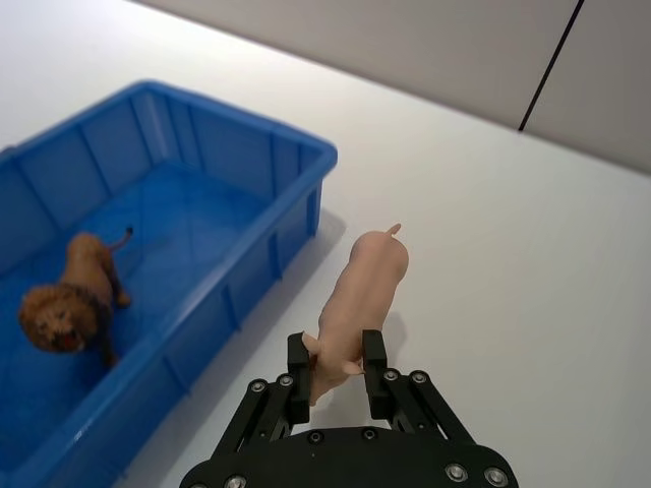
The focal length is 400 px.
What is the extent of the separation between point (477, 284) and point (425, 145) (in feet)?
0.570

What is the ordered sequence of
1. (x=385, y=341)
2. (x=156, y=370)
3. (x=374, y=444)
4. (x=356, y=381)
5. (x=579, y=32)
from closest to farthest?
1. (x=374, y=444)
2. (x=156, y=370)
3. (x=356, y=381)
4. (x=385, y=341)
5. (x=579, y=32)

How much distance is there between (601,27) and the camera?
34.9 cm

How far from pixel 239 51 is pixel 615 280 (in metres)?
0.488

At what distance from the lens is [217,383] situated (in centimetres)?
23.1

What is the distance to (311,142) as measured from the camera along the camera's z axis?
27.4cm

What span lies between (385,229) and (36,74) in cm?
44.6

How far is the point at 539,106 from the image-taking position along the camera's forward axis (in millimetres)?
415

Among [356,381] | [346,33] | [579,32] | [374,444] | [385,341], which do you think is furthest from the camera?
[346,33]

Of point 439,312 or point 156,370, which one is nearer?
point 156,370

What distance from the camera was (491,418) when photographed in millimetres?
226

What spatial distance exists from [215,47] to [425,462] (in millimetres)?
555

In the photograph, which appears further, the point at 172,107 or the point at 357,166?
the point at 357,166

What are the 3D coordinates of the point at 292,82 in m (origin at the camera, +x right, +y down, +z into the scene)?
(-0.037, -0.193, 0.476)

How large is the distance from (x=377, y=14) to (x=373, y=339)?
0.408 metres

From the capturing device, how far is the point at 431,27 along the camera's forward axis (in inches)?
16.64

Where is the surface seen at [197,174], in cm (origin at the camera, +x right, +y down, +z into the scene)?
(-10.9, -6.1, 34.8)

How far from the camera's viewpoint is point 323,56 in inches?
20.11

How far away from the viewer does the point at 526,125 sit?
434 millimetres

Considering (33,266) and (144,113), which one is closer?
(33,266)

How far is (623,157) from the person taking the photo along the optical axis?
1.319 feet

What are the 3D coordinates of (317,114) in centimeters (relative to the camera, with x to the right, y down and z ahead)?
(-0.6, -14.2, 43.5)

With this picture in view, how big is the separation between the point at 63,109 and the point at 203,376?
0.354m
